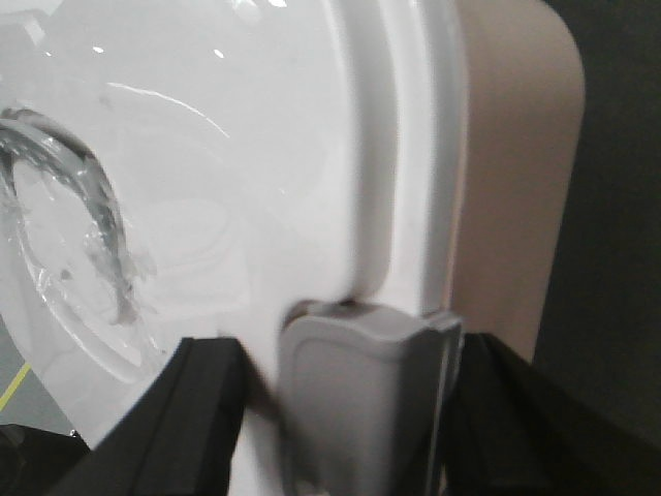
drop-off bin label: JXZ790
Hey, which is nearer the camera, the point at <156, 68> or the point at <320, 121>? the point at <320, 121>
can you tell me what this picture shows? a close-up of a shiny white object with a pinkish-beige surface beside it, and grey and black gripper parts at the bottom.
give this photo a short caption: gripper close up to a glossy white object
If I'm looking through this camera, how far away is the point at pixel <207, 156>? 102 millimetres
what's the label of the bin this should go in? it should go in the bin labelled JXZ790.
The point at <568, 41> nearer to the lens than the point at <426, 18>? no
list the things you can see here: shiny white object, pinkish-beige surface, grey and black gripper parts, yellow line
